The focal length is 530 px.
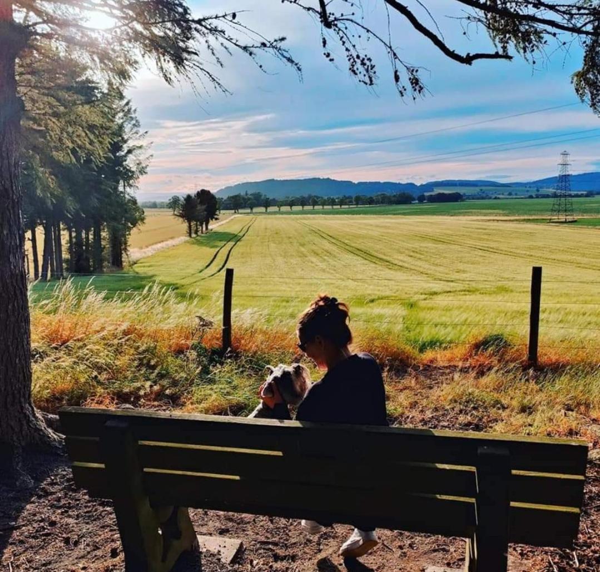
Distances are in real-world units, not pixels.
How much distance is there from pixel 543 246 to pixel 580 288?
2198cm

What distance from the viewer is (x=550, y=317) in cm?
1188

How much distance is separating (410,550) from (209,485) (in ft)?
4.60

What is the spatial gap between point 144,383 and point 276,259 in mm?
38894

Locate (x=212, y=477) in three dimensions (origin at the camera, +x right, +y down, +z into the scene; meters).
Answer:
(-0.37, 0.81, 2.24)

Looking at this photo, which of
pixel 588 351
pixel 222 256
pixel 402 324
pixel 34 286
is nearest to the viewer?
pixel 588 351

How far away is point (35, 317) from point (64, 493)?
4.21 m

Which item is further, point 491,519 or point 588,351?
point 588,351

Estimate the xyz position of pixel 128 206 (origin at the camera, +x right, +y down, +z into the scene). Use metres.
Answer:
(-11.54, -5.36, 35.78)

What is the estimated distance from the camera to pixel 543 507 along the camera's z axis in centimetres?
197

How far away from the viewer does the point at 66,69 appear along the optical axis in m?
5.63

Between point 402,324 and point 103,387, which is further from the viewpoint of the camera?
point 402,324

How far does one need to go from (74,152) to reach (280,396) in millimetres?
22435

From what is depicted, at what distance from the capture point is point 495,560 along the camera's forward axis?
1.92 metres

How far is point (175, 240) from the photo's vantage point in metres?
66.8

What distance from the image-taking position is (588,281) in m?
26.5

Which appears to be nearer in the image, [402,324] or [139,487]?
[139,487]

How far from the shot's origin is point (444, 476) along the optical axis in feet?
6.31

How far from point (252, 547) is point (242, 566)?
0.64ft

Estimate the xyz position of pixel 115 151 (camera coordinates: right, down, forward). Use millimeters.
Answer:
(-12137, -8865, 35031)

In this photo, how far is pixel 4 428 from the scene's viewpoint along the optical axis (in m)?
3.87

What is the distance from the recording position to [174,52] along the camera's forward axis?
4.48m

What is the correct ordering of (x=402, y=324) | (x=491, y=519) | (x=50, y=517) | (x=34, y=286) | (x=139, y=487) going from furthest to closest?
(x=34, y=286)
(x=402, y=324)
(x=50, y=517)
(x=139, y=487)
(x=491, y=519)
